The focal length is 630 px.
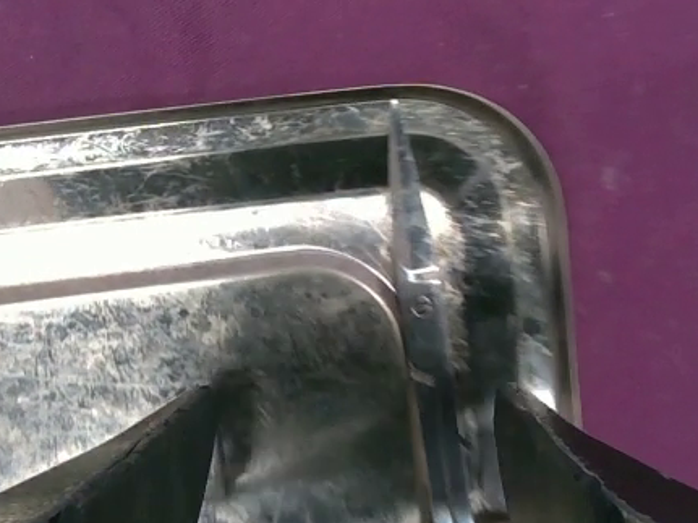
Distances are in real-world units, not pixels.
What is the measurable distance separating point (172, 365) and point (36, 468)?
0.04 meters

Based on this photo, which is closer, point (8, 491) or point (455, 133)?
point (8, 491)

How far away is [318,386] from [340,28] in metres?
0.09

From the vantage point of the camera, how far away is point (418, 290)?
152mm

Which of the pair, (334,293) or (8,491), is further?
(334,293)

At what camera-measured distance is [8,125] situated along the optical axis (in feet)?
0.50

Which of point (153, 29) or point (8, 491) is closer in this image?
point (8, 491)

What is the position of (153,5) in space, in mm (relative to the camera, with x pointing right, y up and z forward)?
(-44, 58, 149)

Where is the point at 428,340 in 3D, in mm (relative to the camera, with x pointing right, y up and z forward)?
(19, -19, 153)

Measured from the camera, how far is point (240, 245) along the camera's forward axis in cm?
15.3

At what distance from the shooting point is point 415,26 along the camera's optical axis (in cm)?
14.9

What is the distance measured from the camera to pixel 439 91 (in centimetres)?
14.9

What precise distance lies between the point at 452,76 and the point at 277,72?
41mm

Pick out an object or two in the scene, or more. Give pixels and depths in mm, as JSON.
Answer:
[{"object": "tray", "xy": [106, 318], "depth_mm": 154}]

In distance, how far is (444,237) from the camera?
0.496 ft

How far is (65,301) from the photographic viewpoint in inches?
6.06

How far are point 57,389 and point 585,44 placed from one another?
0.497 feet

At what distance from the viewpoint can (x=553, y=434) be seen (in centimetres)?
10.5
